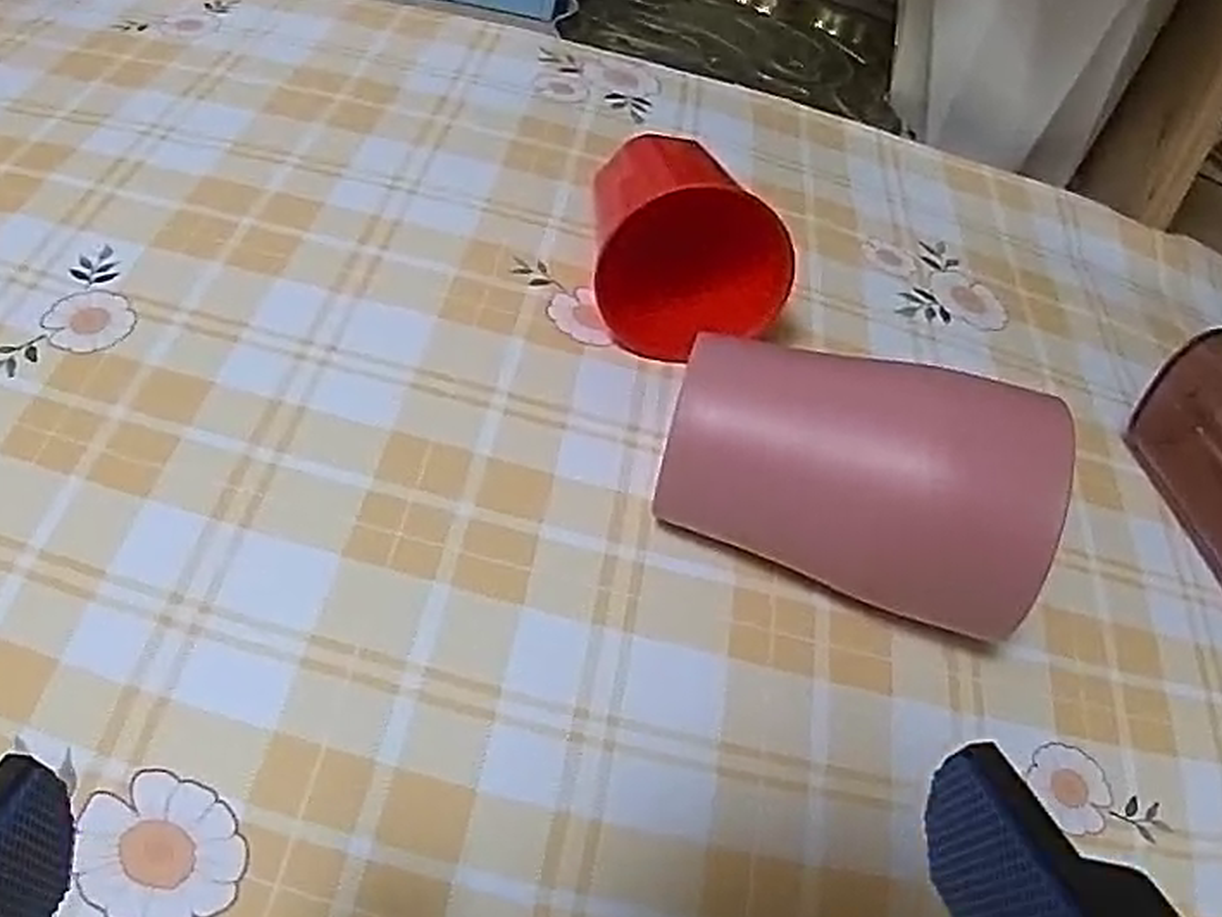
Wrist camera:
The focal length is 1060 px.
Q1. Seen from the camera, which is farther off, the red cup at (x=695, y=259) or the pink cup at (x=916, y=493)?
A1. The red cup

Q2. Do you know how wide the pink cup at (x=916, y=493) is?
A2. 2.4 inches

